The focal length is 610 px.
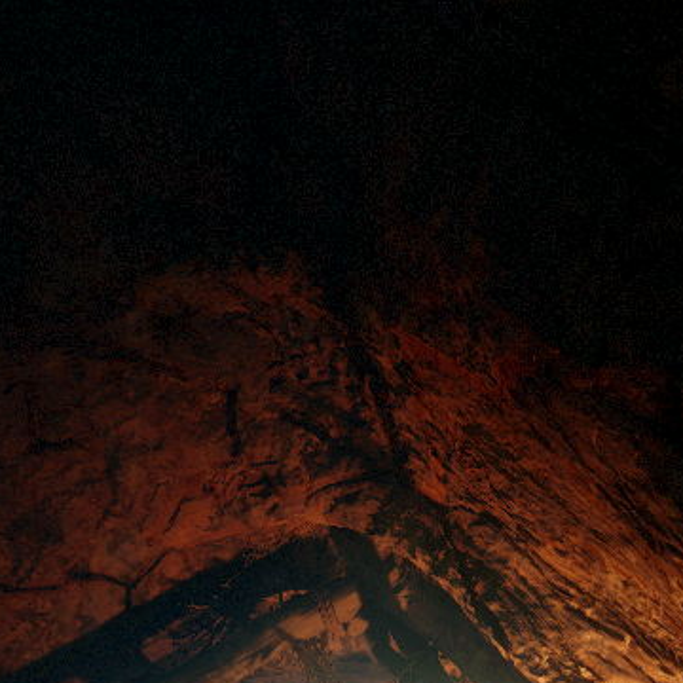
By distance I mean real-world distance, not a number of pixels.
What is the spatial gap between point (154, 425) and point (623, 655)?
3.31 metres

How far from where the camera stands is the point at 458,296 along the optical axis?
2202 mm

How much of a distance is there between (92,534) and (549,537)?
138 inches

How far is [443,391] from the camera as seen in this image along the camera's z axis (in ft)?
9.70

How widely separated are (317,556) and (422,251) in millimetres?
3948

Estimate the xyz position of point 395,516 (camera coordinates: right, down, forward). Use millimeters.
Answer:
(416, 1294, 4386)

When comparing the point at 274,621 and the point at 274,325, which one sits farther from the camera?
the point at 274,621

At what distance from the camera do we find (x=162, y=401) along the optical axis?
4.42m

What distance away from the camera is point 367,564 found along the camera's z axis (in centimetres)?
526

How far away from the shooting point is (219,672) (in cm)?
500

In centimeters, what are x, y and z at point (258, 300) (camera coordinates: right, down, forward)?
(-51, -26, 421)

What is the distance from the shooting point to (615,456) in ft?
4.94

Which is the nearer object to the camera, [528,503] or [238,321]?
[528,503]

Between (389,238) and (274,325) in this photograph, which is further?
(274,325)

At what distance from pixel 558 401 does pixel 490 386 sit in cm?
72

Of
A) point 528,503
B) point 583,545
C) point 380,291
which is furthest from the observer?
point 380,291

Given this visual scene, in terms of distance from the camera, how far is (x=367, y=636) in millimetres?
6236

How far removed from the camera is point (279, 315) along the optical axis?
4356 millimetres

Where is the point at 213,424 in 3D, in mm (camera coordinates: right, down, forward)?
(-897, 615, 4622)

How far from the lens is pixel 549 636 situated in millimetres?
3381

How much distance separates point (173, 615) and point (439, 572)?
2.77m

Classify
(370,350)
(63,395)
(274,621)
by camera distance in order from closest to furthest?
(370,350) < (63,395) < (274,621)

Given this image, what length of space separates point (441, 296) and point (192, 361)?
2408mm
